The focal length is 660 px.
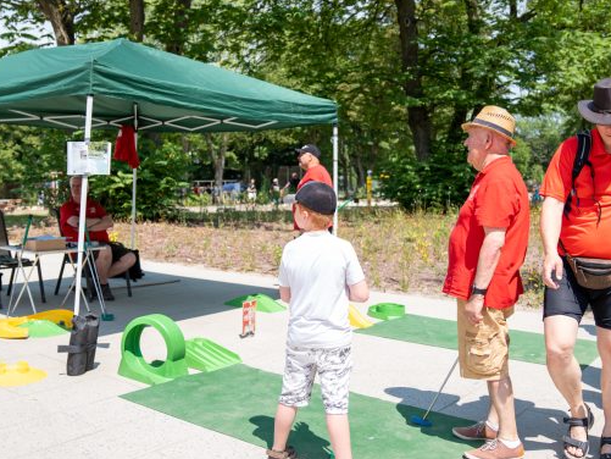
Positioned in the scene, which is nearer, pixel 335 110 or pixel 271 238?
pixel 335 110

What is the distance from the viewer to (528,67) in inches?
737

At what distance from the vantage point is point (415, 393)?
16.5ft

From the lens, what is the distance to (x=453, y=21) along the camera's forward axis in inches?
828

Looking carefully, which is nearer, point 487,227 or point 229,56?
point 487,227

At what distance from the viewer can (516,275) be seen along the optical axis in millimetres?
3657

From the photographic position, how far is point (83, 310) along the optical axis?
788cm

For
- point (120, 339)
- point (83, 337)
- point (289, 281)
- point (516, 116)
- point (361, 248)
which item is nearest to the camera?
point (289, 281)

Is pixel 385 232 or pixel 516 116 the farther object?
pixel 516 116

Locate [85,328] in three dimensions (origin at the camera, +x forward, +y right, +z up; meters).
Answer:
(5.41, -1.79, -0.81)

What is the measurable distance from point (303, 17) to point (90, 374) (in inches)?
641

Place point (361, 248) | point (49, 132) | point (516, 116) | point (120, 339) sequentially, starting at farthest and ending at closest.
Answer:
point (516, 116) → point (49, 132) → point (361, 248) → point (120, 339)

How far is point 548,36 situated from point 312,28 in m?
6.90

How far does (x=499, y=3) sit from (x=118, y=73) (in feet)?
58.0

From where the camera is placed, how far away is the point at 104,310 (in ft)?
24.7

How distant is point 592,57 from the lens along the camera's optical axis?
18.6 meters

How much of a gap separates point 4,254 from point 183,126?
132 inches

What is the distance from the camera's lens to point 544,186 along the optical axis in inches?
144

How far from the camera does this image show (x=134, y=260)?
9.03 meters

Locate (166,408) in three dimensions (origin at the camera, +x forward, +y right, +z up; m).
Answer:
(4.66, -0.98, -1.25)

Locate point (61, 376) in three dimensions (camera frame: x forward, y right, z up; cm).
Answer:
(537, -197, -119)

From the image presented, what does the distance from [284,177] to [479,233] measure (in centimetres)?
5261

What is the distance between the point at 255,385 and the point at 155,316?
1.05m
